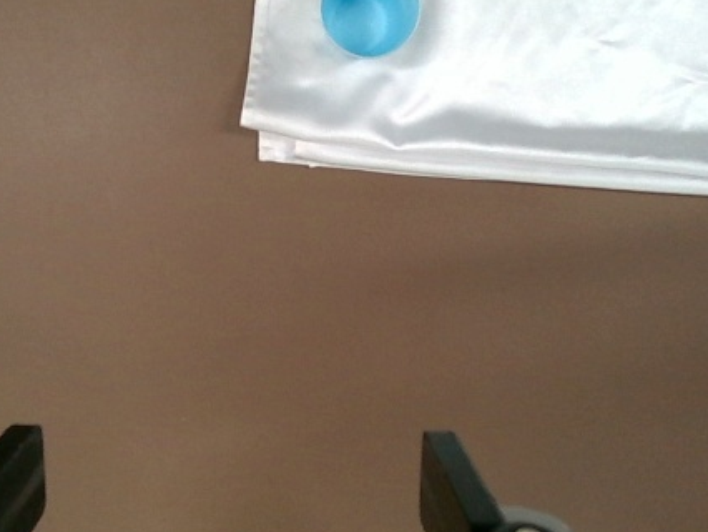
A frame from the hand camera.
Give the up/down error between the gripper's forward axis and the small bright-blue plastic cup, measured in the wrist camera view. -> Up 0.202 m
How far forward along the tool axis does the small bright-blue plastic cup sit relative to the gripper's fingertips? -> Around 0.369 m
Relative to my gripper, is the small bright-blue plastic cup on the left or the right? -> Right
